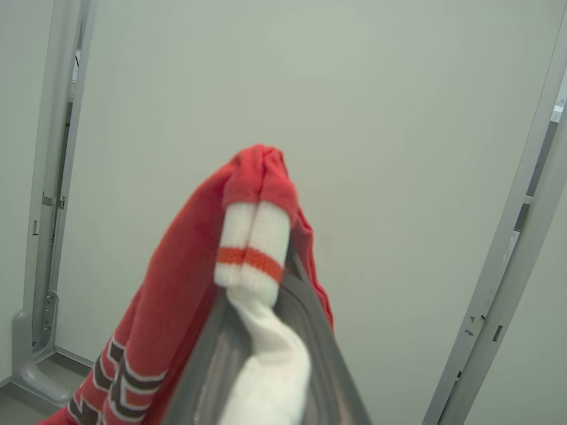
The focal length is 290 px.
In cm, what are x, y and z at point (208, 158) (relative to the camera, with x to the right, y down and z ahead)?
(-16.9, -12.2, 63.7)

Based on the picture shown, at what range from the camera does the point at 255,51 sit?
59.3cm

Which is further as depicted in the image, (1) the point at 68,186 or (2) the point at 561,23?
(1) the point at 68,186

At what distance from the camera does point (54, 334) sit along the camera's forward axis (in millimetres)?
743

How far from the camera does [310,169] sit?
618 mm

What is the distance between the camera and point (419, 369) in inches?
24.85

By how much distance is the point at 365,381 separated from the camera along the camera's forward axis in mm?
646

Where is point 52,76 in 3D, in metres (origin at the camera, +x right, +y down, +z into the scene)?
(-0.476, -0.282, 0.539)

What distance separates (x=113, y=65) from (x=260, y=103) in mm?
362

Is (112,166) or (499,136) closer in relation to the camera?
(499,136)

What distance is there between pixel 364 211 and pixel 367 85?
0.827ft

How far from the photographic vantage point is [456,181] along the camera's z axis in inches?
23.34

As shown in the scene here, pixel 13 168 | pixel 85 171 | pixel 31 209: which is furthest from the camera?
pixel 85 171

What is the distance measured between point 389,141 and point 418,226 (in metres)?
0.18

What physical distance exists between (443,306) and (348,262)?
206 millimetres

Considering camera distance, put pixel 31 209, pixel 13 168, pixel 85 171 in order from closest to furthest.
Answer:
pixel 13 168 → pixel 31 209 → pixel 85 171

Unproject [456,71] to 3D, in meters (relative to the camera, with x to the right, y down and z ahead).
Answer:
(0.329, -0.269, 0.570)

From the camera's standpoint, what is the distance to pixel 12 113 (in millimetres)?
480

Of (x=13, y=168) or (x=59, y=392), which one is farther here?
(x=59, y=392)

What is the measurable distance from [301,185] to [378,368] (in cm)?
43.1

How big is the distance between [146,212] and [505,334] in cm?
81.7

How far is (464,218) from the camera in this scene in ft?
1.96

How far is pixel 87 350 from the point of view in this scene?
734mm
